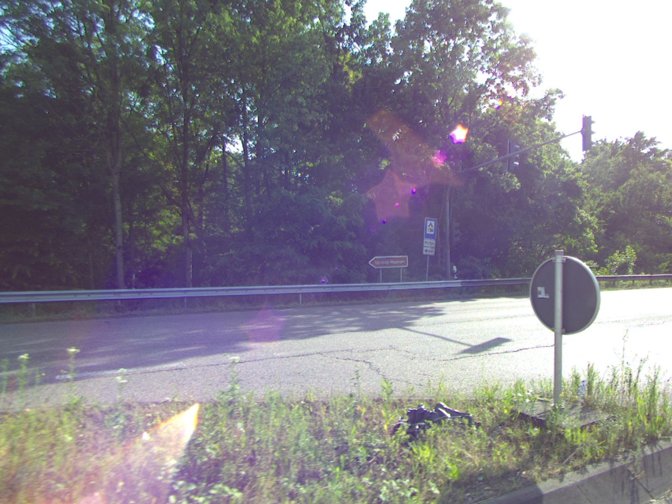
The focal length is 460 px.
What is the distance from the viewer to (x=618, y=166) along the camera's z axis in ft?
196

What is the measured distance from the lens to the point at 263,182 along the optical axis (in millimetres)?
23051

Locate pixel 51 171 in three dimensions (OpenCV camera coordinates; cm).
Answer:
(-996, -273, 1661)

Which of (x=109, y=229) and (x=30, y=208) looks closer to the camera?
(x=30, y=208)

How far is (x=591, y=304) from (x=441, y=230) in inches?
936

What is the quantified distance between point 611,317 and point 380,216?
41.5 ft

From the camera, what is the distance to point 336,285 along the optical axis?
17.7m

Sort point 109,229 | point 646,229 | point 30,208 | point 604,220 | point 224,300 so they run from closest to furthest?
point 224,300, point 30,208, point 109,229, point 646,229, point 604,220

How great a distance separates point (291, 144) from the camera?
18.9m

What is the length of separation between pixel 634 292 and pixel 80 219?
21.5m

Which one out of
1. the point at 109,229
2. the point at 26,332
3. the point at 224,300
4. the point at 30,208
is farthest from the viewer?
the point at 109,229

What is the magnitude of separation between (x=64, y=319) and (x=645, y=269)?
34925mm

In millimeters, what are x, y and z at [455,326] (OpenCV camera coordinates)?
(2560, 1521, 9802)

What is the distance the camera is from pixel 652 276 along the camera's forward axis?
29.1 m

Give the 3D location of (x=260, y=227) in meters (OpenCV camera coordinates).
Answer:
(-3.29, -1.04, 20.51)

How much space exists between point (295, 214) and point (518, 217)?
14.5m

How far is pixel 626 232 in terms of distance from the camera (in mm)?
38761

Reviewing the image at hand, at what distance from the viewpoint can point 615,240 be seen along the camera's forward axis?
37798mm

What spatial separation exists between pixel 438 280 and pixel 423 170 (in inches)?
196

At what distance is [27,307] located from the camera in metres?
12.8

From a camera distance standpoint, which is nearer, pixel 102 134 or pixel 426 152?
pixel 102 134

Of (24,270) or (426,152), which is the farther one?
(426,152)

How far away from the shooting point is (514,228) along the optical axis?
88.0ft
